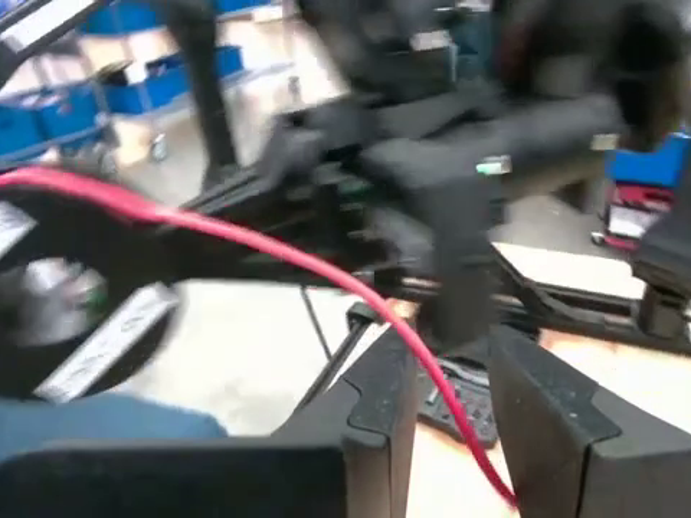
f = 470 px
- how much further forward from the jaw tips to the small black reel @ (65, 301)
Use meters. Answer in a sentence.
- Projected onto the approach axis, the distance from the fingertips to the small black reel @ (65, 301) comes to 0.020 m.
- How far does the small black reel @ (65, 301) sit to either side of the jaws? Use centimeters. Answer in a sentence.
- To be in line with the small black reel @ (65, 301), the fingertips should slide 10.6 cm left.
